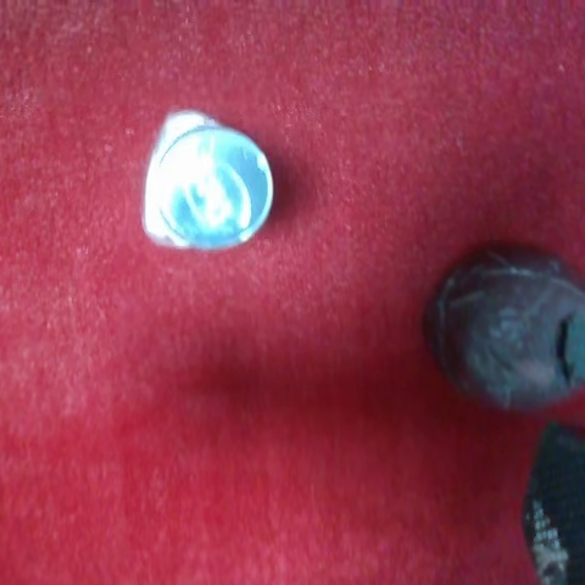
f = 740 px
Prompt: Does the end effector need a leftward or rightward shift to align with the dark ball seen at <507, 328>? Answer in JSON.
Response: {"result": "right"}

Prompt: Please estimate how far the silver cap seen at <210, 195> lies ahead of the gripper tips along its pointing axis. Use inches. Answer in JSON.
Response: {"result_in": 3.3}

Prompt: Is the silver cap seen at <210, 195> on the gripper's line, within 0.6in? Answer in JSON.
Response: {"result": false}

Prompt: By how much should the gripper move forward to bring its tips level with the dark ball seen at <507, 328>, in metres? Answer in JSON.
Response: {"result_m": 0.117}

